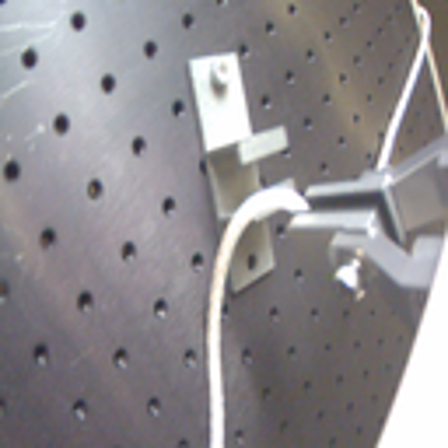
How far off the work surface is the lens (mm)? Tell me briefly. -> The camera is at 149 millimeters.
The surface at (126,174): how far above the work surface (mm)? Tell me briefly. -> Its height is 0 millimeters.
